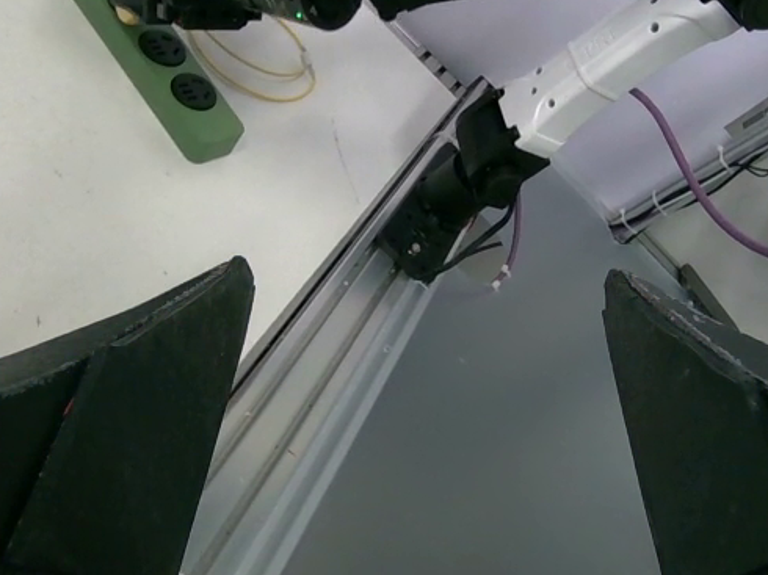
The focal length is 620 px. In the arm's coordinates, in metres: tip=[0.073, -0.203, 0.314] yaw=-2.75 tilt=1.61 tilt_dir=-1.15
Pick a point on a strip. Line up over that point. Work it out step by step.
Strip: at (188, 115)
Spot straight below the gripper: (78, 533)
Error right in the picture ≈ -0.042 m (measured in the arm's xy plane; from this camera angle, the point appears right of the landing spot)
Error up in the picture ≈ 0.291 m
Picture right, in the arm's axes = (cos(yaw), sin(yaw)) = (cos(-2.75), sin(-2.75)) = (-0.924, -0.382)
Picture up, in the arm's axes = (-sin(yaw), cos(yaw)) = (0.382, -0.924)
Move = error right × picture right + error up × picture up = -0.042 × (-0.924, -0.382) + 0.291 × (0.382, -0.924) = (0.150, -0.253) m
New position = tip + move = (0.073, -0.203) + (0.150, -0.253) = (0.223, -0.456) m
Distance to move = √(0.150² + (-0.253)²) = 0.294 m
Lined up before moving (within 0.02 m)? 0.294 ≥ 0.02, so no
